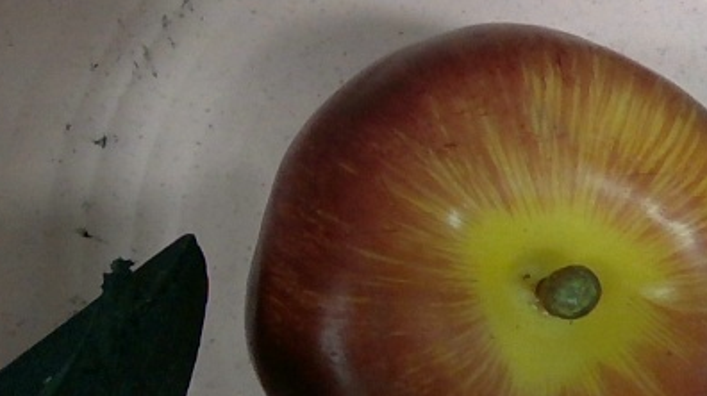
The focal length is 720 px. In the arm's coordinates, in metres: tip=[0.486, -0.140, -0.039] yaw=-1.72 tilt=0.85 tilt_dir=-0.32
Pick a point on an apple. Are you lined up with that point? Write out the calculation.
Apple: pixel (529, 330)
Where the gripper would land if lowered straight down: (503, 264)
Offset right in the picture ≈ -0.002 m
Offset up in the picture ≈ -0.010 m
Picture right, in the arm's axes = (cos(yaw), sin(yaw)) = (cos(-1.72), sin(-1.72)) = (-0.149, -0.989)
Picture up, in the arm's axes = (-sin(yaw), cos(yaw)) = (0.989, -0.149)
Move = offset right × picture right + offset up × picture up = -0.002 × (-0.149, -0.989) + (-0.010) × (0.989, -0.149) = (-0.010, 0.003) m
New position = tip + move = (0.486, -0.140) + (-0.010, 0.003) = (0.476, -0.137) m
Length of the move = √((-0.010)² + 0.003²) = 0.010 m
Lined up (within 0.02 m)? 0.010 < 0.02, so yes
